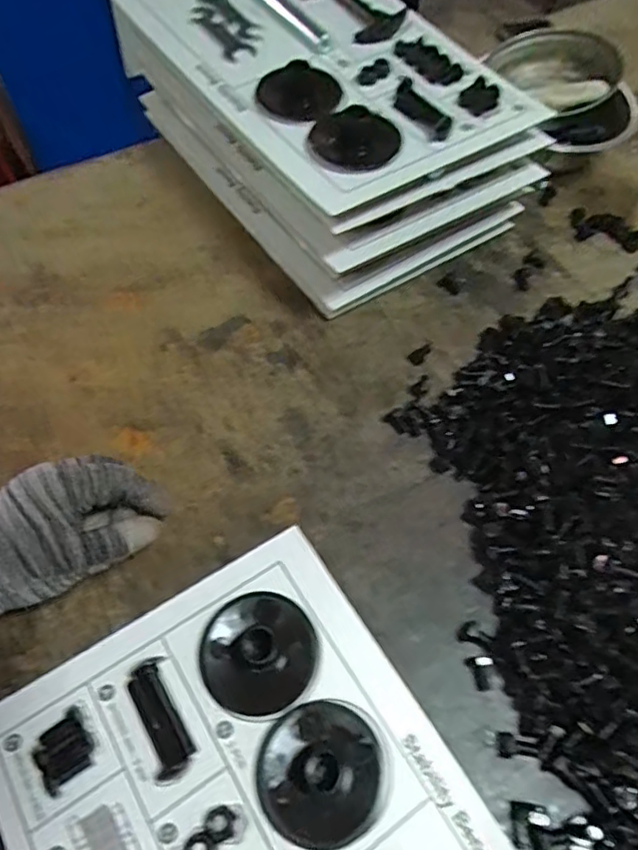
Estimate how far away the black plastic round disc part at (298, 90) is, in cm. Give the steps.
Edge pixels: (255, 90), (342, 91)
Real span ≈ 7.2 cm
Span in the image = sqrt((342 - 255)^2 + (91 - 90)^2) = 87 px
Focal length ≈ 580 px
Depth = focal length * real span / span in the image = 580 * 7.2 / 87 = 48.0 cm
